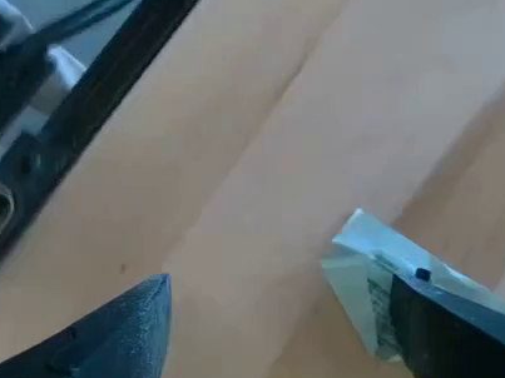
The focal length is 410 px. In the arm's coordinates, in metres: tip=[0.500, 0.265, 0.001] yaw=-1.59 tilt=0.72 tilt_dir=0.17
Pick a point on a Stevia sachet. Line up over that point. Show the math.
Stevia sachet: at (381, 292)
Where the gripper would land: (286, 289)
Gap right in the image ≈ 0.022 m
Gap up in the image ≈ -0.004 m
Image right, in the arm's axes = (cos(yaw), sin(yaw)) = (cos(-1.59), sin(-1.59)) = (-0.019, -1.000)
Image up, in the arm's axes = (-sin(yaw), cos(yaw)) = (1.000, -0.019)
Move = gap right × image right + gap up × image up = 0.022 × (-0.019, -1.000) + (-0.004) × (1.000, -0.019) = (-0.004, -0.022) m
Target = tip + move = (0.500, 0.265) + (-0.004, -0.022) = (0.496, 0.243) m
Length of the move = √((-0.004)² + (-0.022)²) = 0.022 m
Already lined up (within 0.02 m)? 0.022 ≥ 0.02, so no
